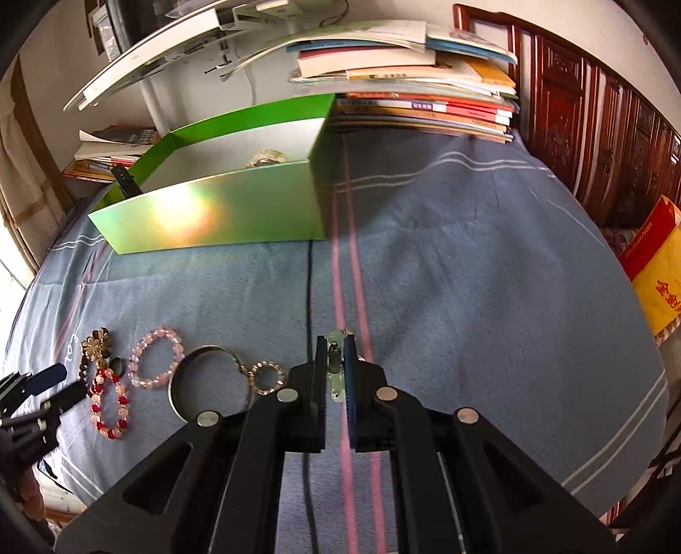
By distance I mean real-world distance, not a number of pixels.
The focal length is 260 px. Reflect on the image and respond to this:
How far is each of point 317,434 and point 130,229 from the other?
10.65 inches

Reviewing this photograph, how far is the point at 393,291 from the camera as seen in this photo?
17.4 centimetres

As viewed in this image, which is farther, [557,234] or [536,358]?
[557,234]

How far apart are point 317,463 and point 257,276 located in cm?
14.0

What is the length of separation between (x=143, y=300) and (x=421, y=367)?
242mm

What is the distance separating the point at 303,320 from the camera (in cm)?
17.0

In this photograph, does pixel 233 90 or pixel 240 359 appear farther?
pixel 233 90

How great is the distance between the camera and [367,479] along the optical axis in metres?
0.104

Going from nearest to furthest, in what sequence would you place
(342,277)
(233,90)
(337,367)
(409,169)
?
(337,367), (342,277), (409,169), (233,90)

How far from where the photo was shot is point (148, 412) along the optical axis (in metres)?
0.134

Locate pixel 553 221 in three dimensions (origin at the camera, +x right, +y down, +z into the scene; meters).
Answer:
(0.222, -0.056, 0.195)

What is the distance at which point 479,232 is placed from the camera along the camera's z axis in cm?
19.6

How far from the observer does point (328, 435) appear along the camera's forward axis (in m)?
0.122

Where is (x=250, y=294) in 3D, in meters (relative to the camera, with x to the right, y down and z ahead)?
(-0.064, 0.013, 0.188)

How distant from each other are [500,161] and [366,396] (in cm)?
32.2

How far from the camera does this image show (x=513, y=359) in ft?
0.428

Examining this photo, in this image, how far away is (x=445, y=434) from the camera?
64mm

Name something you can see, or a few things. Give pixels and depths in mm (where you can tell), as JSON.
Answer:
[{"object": "black cable", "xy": [308, 298]}, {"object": "open green box", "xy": [230, 200], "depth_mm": 181}, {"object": "bangle", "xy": [209, 384]}, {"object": "small beaded ring", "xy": [267, 376]}, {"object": "small pale crystal jewel", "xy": [336, 371], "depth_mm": 117}, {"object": "dark wooden cabinet", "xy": [596, 128]}]
